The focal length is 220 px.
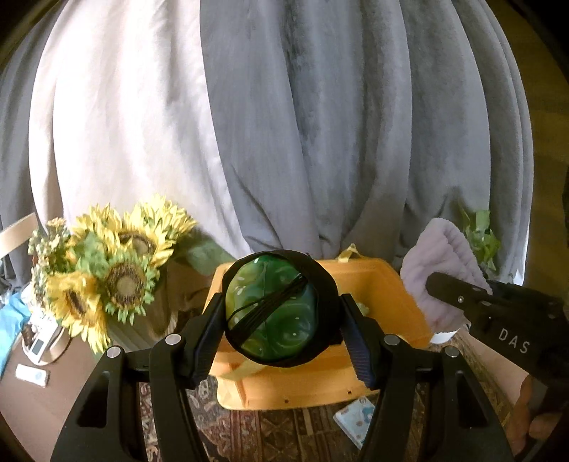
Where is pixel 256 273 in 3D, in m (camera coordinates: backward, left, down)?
(-0.096, 0.011, 0.014)

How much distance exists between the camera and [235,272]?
10.3 cm

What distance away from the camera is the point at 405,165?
11.70 inches

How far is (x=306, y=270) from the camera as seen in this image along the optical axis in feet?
0.298

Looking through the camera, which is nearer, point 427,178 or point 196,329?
point 196,329

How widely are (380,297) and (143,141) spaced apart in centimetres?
48.2

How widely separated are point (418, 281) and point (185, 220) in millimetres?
279

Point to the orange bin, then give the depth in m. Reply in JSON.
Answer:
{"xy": [409, 313], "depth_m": 0.258}

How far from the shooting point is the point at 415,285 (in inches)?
5.71

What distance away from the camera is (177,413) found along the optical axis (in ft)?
0.130

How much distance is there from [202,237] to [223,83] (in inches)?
10.40

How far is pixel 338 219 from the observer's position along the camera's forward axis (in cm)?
38.4

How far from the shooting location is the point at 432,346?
32.7 cm

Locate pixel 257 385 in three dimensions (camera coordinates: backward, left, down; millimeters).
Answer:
(-233, 31, 184)

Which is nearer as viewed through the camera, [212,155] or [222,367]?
[222,367]

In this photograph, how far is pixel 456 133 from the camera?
0.263 metres

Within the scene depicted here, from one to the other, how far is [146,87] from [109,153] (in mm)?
131

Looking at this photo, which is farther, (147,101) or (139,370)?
(147,101)
